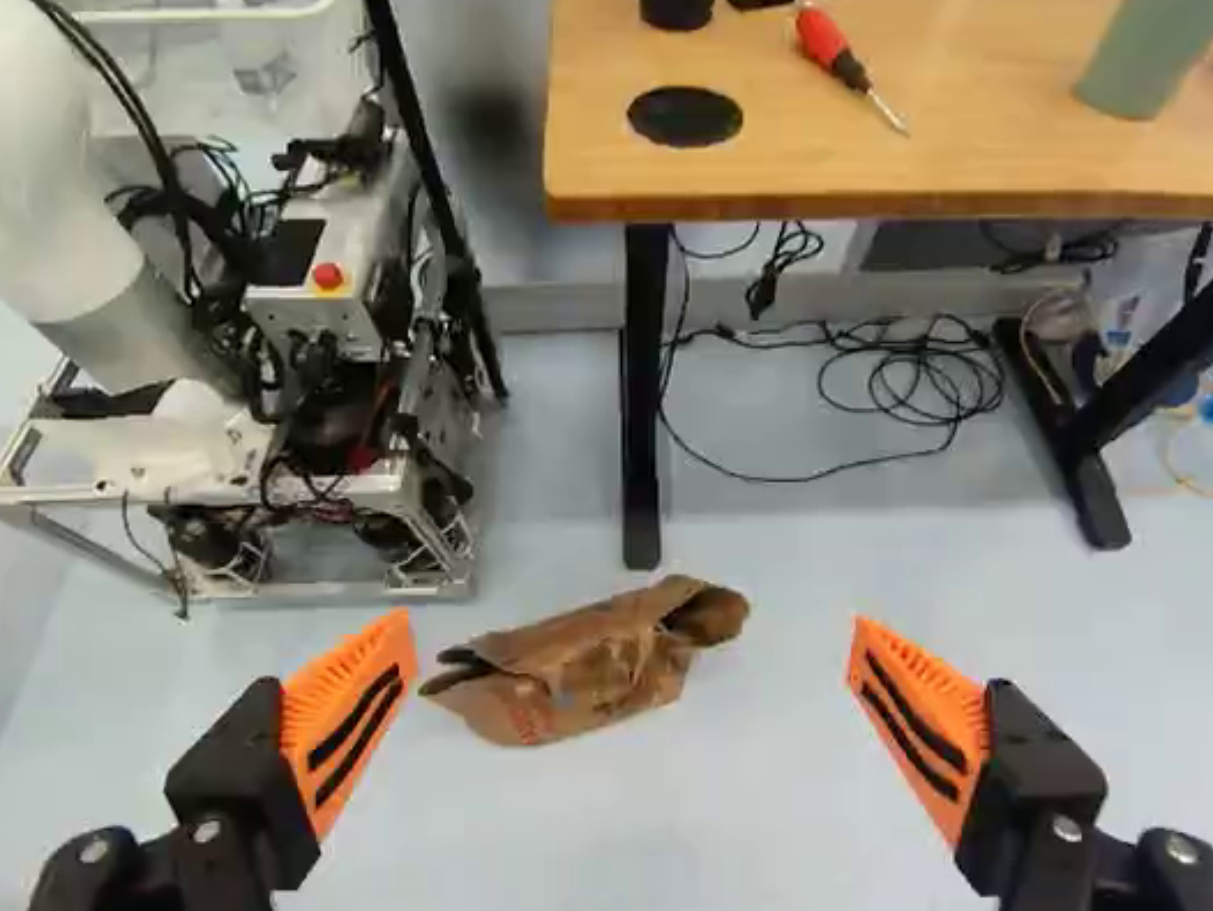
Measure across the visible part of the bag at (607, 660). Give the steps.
Physical span ≈ 37.2 cm
Edges: (450, 710), (745, 618)
Span in pixels = √((745 − 450)² + (710 − 618)²) = 309 px
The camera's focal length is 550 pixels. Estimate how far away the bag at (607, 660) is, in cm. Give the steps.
Distance = focal length × physical span / span in pixels = 550 × 37.2 / 309 = 66.2 cm
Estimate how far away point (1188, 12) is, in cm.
39.5
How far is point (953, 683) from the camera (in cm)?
14.2
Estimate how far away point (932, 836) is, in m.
0.813
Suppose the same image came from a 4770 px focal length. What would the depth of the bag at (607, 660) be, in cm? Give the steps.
Distance = focal length × physical span / span in pixels = 4770 × 37.2 / 309 = 574.3 cm
